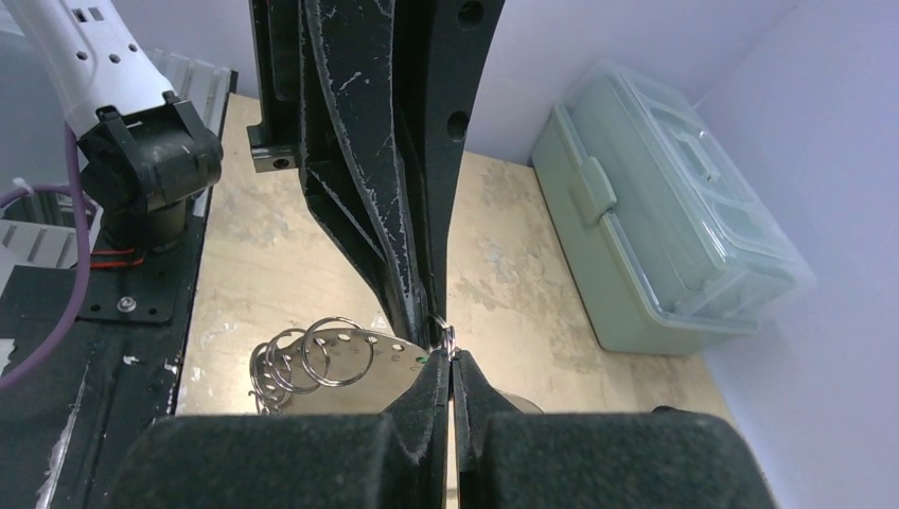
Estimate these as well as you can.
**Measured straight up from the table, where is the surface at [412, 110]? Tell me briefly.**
Relative to the table, the height of the surface at [412, 110] is 343 mm.

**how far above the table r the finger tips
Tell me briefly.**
To bring its tips level with the table, the hand must descend 302 mm.

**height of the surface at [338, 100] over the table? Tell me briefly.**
The surface at [338, 100] is 345 mm above the table.

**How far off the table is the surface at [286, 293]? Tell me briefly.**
Measured up from the table, the surface at [286, 293] is at 0 mm.

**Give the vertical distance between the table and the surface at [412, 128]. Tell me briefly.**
Measured up from the table, the surface at [412, 128] is at 338 mm.

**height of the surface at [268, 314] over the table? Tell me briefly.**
Relative to the table, the height of the surface at [268, 314] is 0 mm.

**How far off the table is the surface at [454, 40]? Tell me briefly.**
The surface at [454, 40] is 367 mm above the table.

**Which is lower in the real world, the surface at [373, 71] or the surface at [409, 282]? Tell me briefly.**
The one that's lower is the surface at [409, 282].

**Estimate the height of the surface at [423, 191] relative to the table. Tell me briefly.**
The surface at [423, 191] is 325 mm above the table.

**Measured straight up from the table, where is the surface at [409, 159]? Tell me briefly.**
Measured up from the table, the surface at [409, 159] is at 329 mm.

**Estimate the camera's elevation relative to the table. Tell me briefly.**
The camera is 420 mm above the table.

